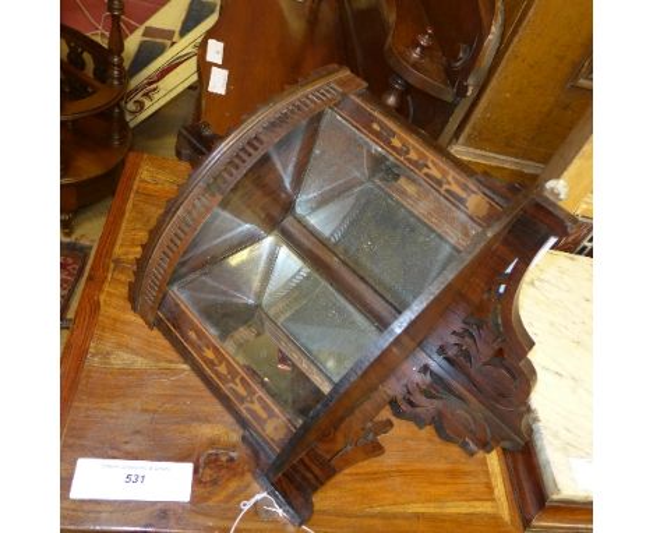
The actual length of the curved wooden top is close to 10.0 inches.
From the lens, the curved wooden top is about 28.7 inches away.
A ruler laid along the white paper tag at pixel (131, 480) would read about 4.2 inches.
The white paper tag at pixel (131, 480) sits 30.4 inches from the camera.
